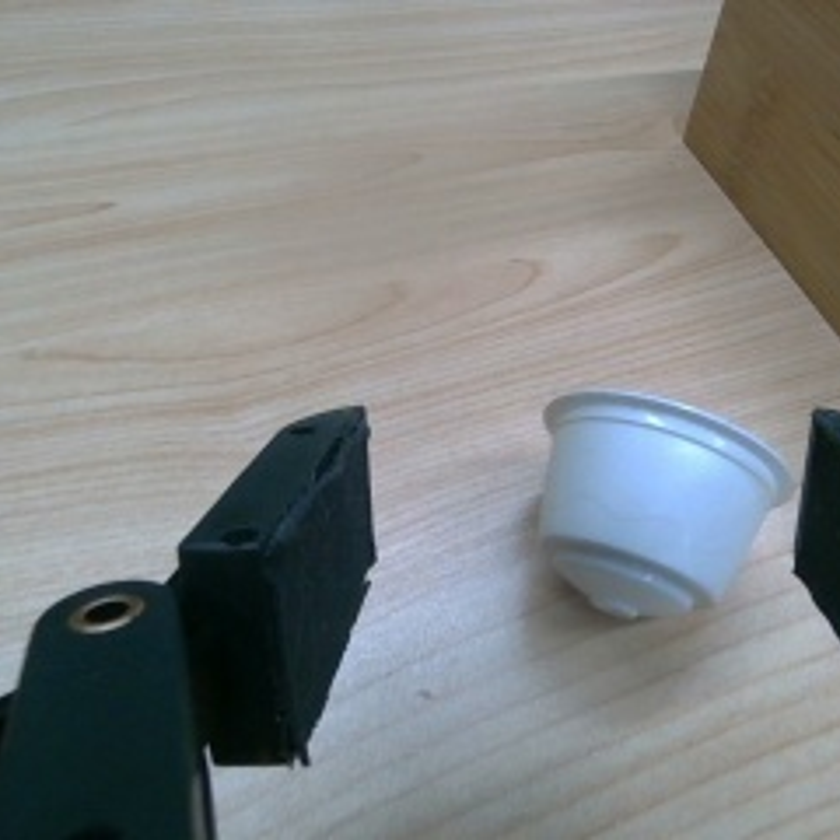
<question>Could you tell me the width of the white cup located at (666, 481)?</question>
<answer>I'd put it at 1.7 inches.</answer>
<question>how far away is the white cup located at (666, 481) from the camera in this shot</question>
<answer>That's 5.6 inches.</answer>
